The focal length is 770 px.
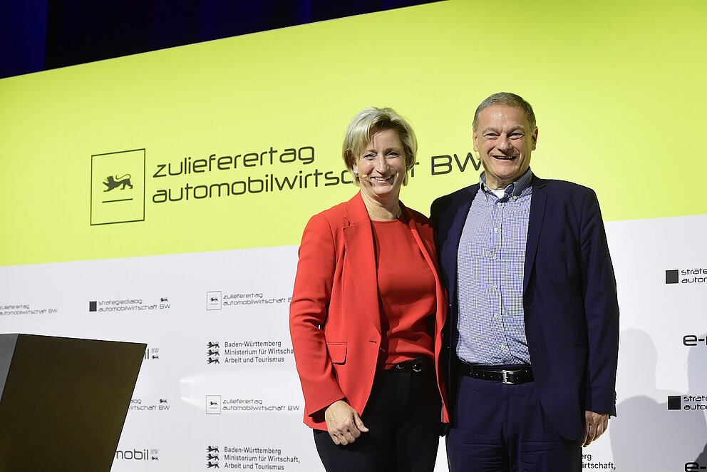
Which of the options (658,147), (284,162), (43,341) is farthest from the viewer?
(284,162)

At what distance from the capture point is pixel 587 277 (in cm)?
205

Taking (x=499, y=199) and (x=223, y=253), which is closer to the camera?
(x=499, y=199)

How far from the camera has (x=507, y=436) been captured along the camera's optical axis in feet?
6.62

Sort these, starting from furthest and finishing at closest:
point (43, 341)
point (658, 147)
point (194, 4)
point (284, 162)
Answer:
point (194, 4), point (284, 162), point (658, 147), point (43, 341)

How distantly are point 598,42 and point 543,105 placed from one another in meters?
0.35

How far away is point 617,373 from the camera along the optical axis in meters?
3.14

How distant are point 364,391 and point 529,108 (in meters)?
0.95

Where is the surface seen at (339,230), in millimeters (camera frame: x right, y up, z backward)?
(-39, 15, -2143)

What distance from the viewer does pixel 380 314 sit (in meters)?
2.09

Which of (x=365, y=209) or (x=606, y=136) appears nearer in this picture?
(x=365, y=209)

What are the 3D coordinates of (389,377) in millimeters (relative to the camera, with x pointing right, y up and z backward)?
(96, -377, -2043)

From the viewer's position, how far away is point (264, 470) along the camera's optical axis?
3676mm

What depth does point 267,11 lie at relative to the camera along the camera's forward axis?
4434mm

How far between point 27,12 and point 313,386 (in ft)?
13.8

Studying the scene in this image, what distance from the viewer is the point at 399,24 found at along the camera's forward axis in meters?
3.62

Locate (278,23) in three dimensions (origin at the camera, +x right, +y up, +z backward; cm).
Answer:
(-43, 123, -444)

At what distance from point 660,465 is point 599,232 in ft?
4.64

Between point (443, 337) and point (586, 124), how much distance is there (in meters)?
1.53

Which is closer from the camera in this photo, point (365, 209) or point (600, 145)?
point (365, 209)

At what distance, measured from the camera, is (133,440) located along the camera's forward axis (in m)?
3.99

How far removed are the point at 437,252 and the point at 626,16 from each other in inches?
64.6

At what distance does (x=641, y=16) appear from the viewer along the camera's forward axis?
3209 mm
